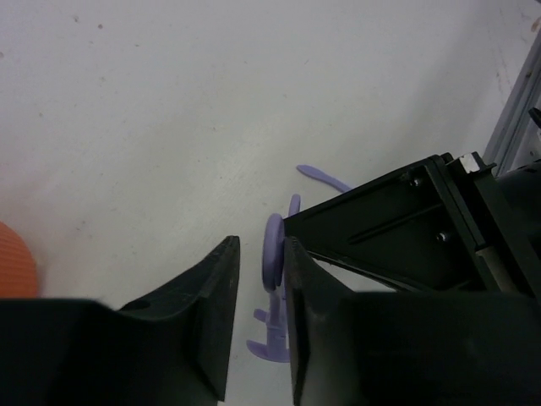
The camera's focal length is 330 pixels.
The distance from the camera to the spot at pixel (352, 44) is 0.46 meters.
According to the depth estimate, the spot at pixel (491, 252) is 0.15 meters from the camera.
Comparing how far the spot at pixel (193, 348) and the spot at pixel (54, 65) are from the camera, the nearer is the spot at pixel (193, 348).
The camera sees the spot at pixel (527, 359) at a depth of 0.03 meters.
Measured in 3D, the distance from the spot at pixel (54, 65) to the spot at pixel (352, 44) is 0.37 meters.
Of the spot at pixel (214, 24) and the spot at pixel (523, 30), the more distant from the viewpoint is the spot at pixel (523, 30).
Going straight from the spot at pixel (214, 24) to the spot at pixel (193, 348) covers 0.44 meters.
